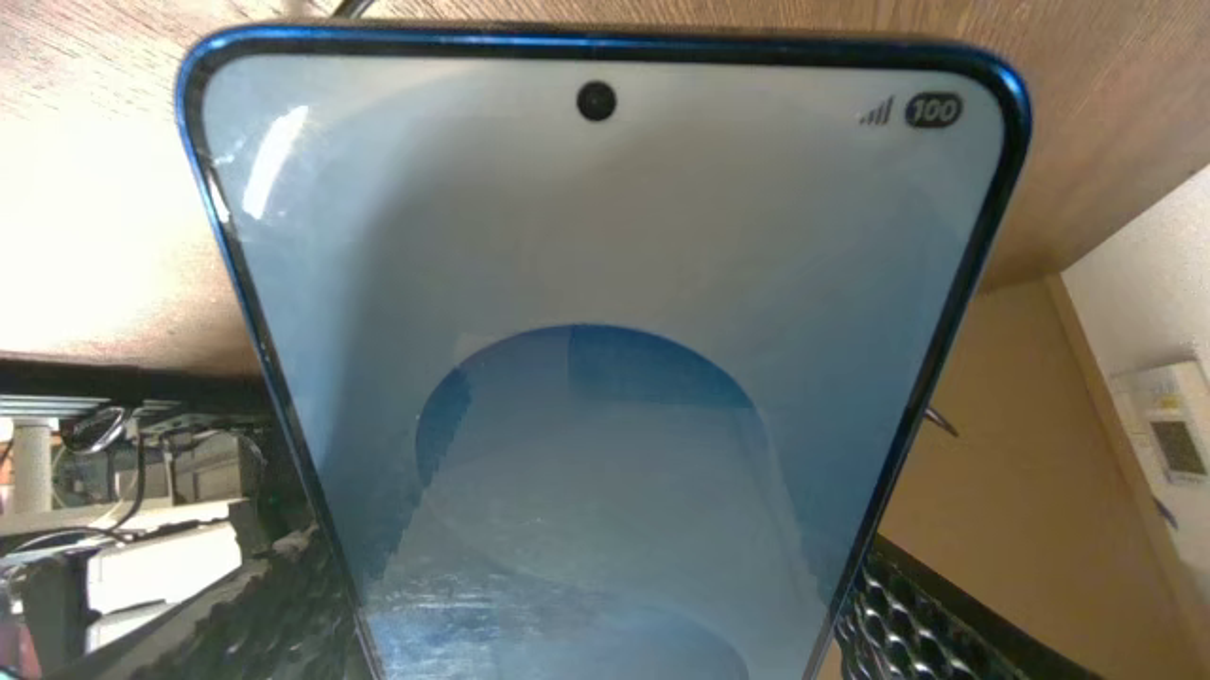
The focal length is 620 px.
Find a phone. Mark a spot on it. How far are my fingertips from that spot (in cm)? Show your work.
Where the fingertips would meet: at (600, 558), depth ≈ 9.5 cm
Phone: at (607, 246), depth ≈ 6.4 cm
Ahead = object depth - fingertip depth = 6.4 - 9.5 = -3.1 cm
Right of the fingertips ≈ 0.1 cm
Down from the fingertips ≈ -4.3 cm
Straight-line distance = √(ahead² + right² + down²) = √((-3.1)² + 0.1² + (-4.3)²) = 5.3 cm
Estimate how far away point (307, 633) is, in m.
0.090
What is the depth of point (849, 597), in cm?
9.2
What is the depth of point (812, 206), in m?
0.061
